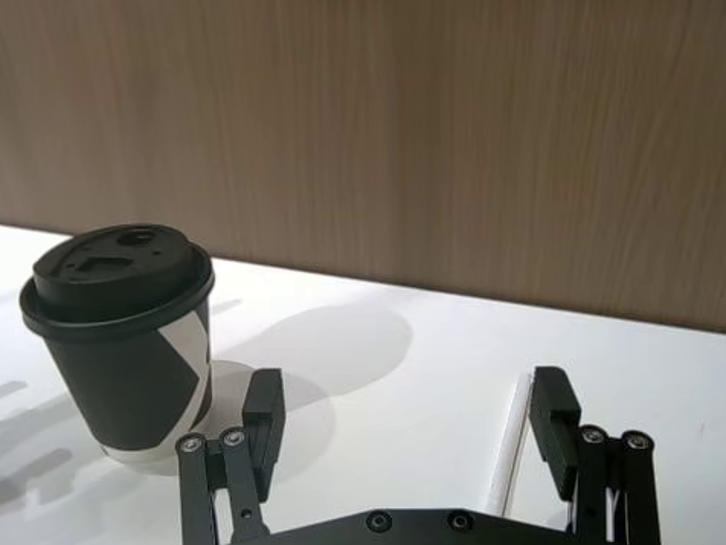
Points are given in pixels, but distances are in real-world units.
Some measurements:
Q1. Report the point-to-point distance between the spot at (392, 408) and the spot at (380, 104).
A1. 20.0 centimeters

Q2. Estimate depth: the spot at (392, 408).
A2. 34.7 centimeters

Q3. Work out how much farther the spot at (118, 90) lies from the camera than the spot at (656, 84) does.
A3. 13.4 centimeters

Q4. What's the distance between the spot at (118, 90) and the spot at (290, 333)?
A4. 24.2 centimeters

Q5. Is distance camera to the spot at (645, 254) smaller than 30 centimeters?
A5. nope

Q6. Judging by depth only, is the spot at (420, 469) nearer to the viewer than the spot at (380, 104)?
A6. yep

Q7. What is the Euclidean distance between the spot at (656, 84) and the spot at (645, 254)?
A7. 11.1 centimeters

